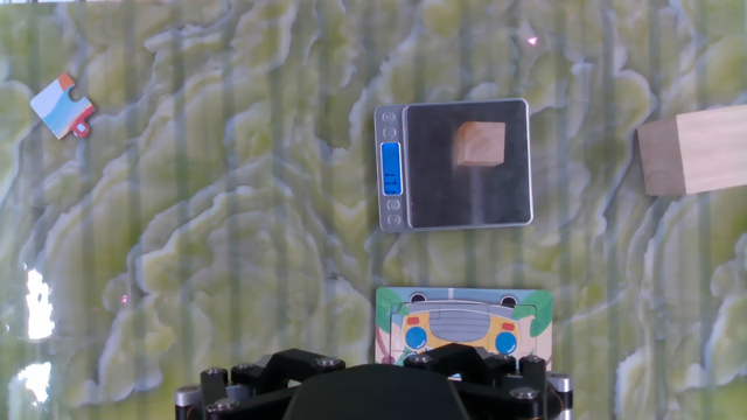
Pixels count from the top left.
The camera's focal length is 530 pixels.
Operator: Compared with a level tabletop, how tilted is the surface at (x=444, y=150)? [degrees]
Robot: 2 deg.
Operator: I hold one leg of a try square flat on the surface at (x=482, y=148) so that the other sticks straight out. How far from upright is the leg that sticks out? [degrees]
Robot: 7 deg.
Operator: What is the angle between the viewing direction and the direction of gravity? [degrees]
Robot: 0 deg.
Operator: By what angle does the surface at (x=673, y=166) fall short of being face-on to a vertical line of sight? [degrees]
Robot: 89 deg.
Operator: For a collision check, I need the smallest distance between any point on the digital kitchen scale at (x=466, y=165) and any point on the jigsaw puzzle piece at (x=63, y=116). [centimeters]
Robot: 23.3 cm.
